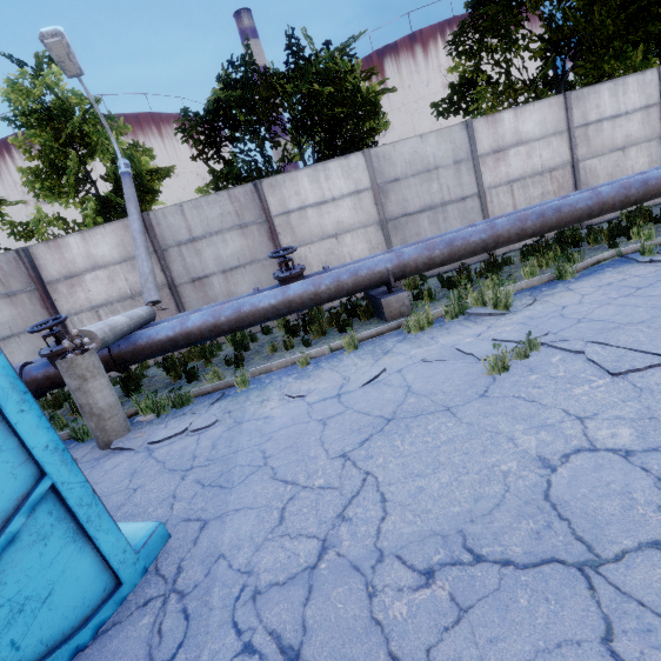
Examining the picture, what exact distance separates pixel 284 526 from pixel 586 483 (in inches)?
85.9

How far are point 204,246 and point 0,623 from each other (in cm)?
857

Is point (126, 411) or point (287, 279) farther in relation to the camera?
point (287, 279)

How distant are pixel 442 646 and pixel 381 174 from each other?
32.5 feet

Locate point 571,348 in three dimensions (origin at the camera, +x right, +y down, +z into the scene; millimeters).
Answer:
(2743, 206, 4280)

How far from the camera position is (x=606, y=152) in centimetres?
1070

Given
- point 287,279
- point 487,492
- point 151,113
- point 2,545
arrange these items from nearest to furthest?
point 2,545, point 487,492, point 287,279, point 151,113

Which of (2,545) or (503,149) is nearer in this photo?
(2,545)

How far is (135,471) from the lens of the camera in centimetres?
459

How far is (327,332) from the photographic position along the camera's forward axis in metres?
8.28

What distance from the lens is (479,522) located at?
8.10ft

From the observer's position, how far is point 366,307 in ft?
27.4

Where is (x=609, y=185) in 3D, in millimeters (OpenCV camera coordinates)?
(5946, -3094, 7976)

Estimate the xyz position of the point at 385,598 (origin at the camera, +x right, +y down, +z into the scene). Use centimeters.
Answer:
(32, 154, 217)

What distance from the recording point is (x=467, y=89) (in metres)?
14.4

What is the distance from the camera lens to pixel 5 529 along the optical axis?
84.9 inches

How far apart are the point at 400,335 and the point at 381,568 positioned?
4.56 m

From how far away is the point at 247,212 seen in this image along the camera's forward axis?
9.63 metres

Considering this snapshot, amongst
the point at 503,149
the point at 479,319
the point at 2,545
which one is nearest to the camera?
the point at 2,545

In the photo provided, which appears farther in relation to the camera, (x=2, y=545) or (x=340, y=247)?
(x=340, y=247)

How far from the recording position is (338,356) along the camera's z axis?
6.48m

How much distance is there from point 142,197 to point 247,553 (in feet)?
47.3

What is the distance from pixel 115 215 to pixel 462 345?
1395 centimetres
